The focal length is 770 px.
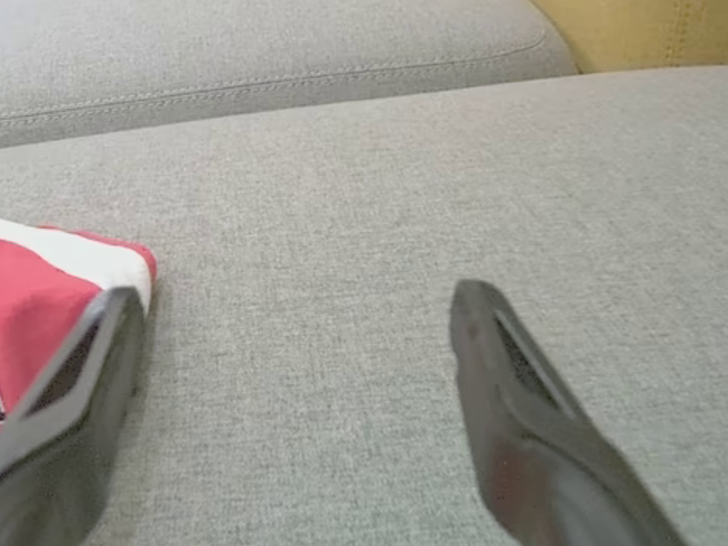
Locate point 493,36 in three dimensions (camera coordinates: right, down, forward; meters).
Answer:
(0.100, -0.183, 0.601)

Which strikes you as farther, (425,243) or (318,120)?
(318,120)

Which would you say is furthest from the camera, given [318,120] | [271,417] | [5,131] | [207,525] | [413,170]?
[5,131]

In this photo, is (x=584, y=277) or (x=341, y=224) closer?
(x=584, y=277)

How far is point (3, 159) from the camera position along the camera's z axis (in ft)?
1.263

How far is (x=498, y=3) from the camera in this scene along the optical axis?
2.089 ft

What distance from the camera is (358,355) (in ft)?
0.769

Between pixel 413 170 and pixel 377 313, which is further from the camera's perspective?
pixel 413 170

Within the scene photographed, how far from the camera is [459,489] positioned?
197mm

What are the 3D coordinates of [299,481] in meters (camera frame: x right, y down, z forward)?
(-0.017, 0.053, 0.198)

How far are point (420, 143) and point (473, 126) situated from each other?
1.27 inches

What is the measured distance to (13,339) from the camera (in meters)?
0.185

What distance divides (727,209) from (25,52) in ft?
1.733

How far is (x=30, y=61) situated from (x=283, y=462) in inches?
19.79

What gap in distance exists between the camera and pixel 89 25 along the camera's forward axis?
0.619 m

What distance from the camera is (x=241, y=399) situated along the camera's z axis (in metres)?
0.220

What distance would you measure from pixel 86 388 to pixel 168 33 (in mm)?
567

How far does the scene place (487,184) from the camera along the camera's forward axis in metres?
0.321

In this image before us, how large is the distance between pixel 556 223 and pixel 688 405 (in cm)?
9.4

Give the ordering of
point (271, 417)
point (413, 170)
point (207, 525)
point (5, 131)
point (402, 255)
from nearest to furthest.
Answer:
point (207, 525)
point (271, 417)
point (402, 255)
point (413, 170)
point (5, 131)

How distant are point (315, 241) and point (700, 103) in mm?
228

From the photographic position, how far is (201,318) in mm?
249

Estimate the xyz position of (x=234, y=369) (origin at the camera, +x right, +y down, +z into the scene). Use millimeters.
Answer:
(-39, 29, 229)
